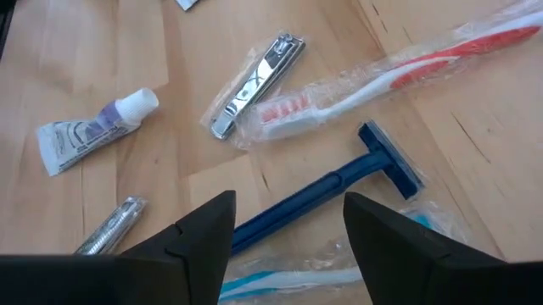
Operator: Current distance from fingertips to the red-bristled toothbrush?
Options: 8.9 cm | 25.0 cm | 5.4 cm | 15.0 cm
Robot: 5.4 cm
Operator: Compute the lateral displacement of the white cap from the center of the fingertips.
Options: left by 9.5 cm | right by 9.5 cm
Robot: left by 9.5 cm
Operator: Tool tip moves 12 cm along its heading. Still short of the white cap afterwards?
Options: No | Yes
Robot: No
